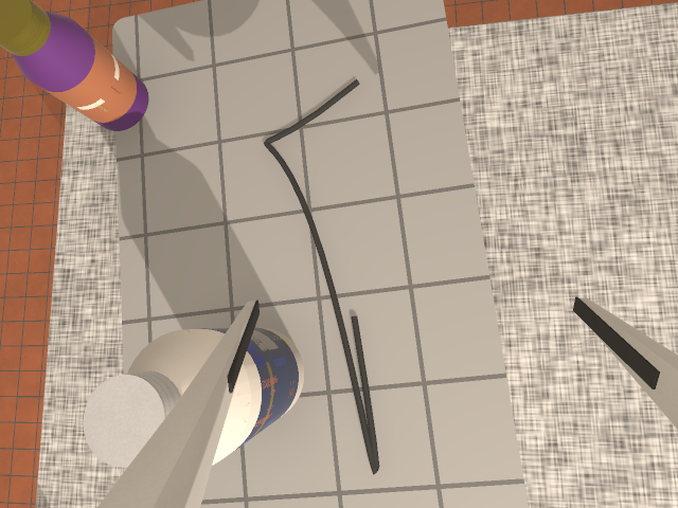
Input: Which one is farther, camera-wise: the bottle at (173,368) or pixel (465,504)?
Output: Pixel (465,504)
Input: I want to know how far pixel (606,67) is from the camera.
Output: 11.4 in
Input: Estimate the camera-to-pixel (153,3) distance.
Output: 47.2 in
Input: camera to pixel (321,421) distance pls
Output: 11.1 in
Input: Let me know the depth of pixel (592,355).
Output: 10.5 in
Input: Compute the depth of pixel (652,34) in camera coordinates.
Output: 11.3 in
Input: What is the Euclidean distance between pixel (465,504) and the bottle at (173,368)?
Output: 7.5 in
